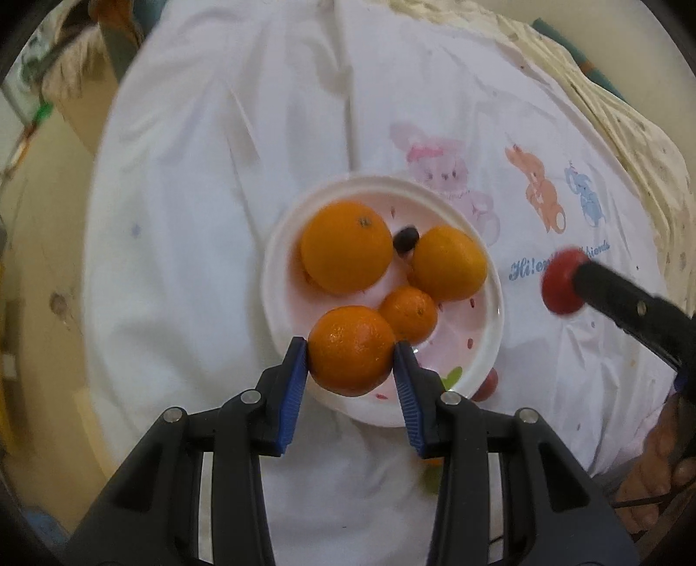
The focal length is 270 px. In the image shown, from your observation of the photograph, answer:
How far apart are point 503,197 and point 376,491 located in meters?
0.318

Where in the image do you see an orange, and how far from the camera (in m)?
(351,347), 0.109 m

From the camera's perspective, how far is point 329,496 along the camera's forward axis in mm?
147

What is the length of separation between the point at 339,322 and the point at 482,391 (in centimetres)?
15.2

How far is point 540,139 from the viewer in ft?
1.075

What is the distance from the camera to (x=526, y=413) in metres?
0.065

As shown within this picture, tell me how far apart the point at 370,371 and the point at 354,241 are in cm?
7.9

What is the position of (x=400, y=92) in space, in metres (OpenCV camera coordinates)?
(0.065, -0.243, 0.280)

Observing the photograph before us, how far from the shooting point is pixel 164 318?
0.137 metres

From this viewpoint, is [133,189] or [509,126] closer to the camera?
[133,189]

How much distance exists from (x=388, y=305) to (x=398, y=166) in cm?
14.6

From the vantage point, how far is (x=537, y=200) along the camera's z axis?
27.7cm

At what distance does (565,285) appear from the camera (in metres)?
0.097

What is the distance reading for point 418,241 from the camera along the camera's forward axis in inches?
7.92

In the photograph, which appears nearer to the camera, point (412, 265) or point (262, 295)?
point (262, 295)

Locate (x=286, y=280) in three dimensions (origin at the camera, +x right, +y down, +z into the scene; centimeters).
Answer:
(-4.2, 0.0, 17.5)

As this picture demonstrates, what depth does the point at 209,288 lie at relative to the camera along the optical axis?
0.526 feet

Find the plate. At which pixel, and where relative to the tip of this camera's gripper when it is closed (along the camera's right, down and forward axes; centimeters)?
[486,348], offset (11.4, 2.2, 6.7)

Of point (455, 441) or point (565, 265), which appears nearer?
point (455, 441)
